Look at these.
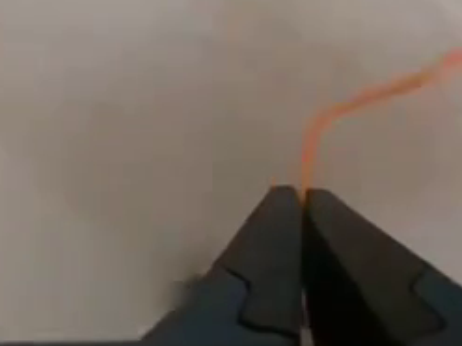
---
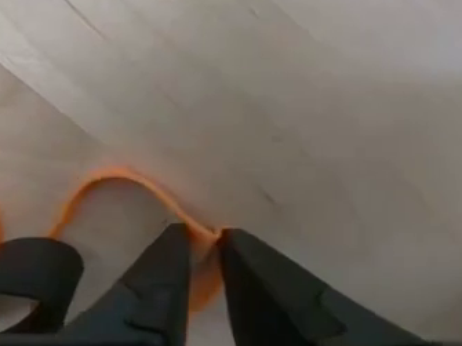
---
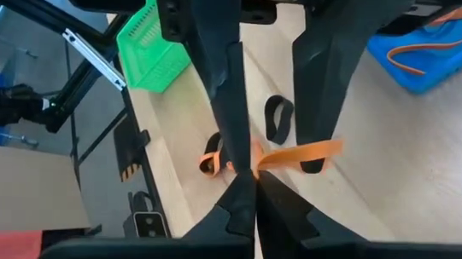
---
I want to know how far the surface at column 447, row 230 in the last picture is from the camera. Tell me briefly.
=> Looks like 8.0 inches.
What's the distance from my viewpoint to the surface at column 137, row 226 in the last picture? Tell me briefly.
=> 13.5 inches from the camera.
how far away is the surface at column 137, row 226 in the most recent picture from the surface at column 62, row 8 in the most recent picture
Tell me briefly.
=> 17.5 inches or so.
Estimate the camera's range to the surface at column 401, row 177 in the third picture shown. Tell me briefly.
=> Estimated at 9.1 inches.
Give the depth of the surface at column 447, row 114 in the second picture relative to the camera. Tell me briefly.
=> Depth: 3.9 inches.
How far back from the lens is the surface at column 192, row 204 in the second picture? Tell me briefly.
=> Approximately 4.1 inches.
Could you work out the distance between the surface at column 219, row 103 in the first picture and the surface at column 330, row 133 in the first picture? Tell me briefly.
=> Just about 1.1 inches.
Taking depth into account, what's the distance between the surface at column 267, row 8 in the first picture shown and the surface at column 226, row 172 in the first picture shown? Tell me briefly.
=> Around 1.6 inches.
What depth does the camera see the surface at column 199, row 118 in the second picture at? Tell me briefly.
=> Close to 3.8 inches.
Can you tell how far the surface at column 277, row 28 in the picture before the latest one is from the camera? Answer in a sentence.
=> That's 3.6 inches.
